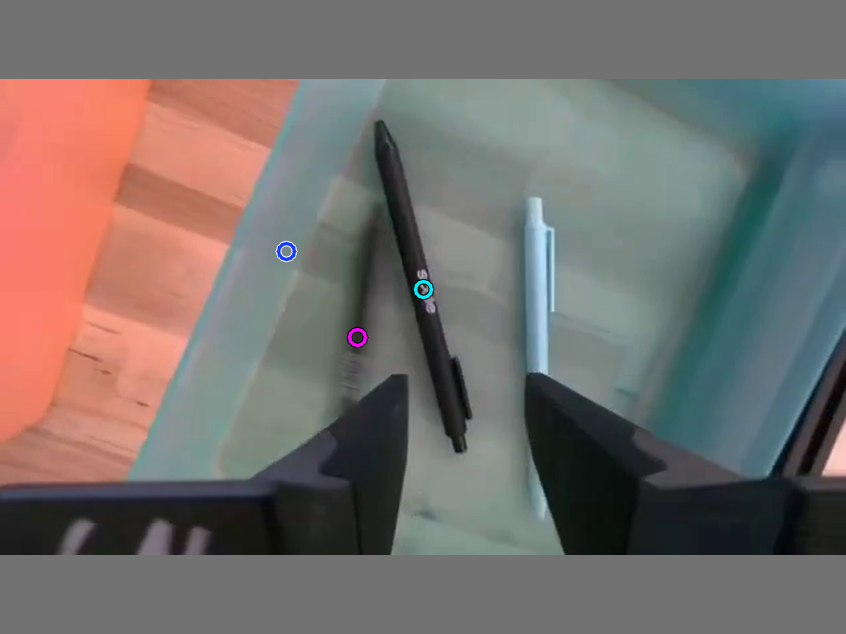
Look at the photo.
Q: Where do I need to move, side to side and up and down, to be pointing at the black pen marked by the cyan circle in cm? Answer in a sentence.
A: To point right at the black pen marked by the cyan circle, I need to shift 1.4 cm left and 0.3 cm up.
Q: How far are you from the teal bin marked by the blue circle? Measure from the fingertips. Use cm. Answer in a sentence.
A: From the fingertips, the distance to the teal bin marked by the blue circle comes to 11.5 cm.
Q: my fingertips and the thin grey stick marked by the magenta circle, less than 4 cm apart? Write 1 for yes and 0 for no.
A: 0
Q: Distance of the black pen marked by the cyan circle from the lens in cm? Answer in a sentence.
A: By my estimate, the black pen marked by the cyan circle is 18.3 cm from the camera.
